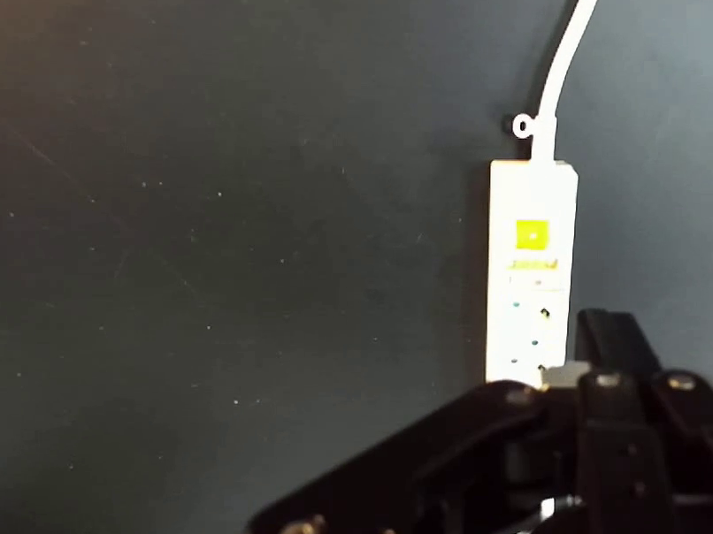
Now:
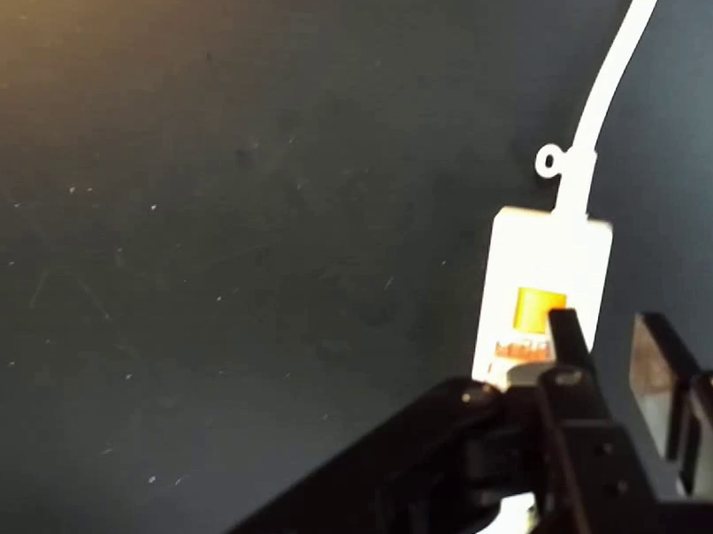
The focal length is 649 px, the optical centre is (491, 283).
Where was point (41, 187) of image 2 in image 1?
[116, 185]
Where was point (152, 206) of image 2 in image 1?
[218, 193]
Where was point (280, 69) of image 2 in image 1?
[322, 80]
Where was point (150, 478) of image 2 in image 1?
[235, 401]
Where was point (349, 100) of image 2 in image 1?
[380, 103]
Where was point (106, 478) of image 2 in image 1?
[196, 407]
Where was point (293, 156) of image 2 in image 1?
[336, 148]
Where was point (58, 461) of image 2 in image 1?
[153, 400]
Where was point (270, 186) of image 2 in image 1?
[319, 171]
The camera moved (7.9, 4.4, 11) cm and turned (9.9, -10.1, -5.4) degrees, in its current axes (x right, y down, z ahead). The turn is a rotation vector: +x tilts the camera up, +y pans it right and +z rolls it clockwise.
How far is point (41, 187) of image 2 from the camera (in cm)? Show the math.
In image 1: (116, 185)
Lens distortion: small
Corrected for the turn = (116, 185) rotated by (-9.9, 10.1, 5.4) degrees = (264, 275)
Shift in x = 264 − 41 = 223 px
Pixels from centre = 264 − 491 = -227 px
Depth = (focal length × move right − pixels from centre × move ahead) ÷ shift = (649 × 7.9 − (-227) × 11) ÷ 223 = (5127.1 − (-2497)) ÷ 223 = 7624.1 ÷ 223 = 34.2 cm
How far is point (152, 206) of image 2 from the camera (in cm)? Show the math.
In image 1: (218, 193)
Lens distortion: small
Corrected for the turn = (218, 193) rotated by (-9.9, 10.1, 5.4) degrees = (351, 289)
Shift in x = 351 − 152 = 199 px
Pixels from centre = 351 − 491 = -140 px
Depth = (focal length × move right − pixels from centre × move ahead) ÷ shift = (649 × 7.9 − (-140) × 11) ÷ 199 = (5127.1 − (-1540)) ÷ 199 = 6667.1 ÷ 199 = 33.5 cm
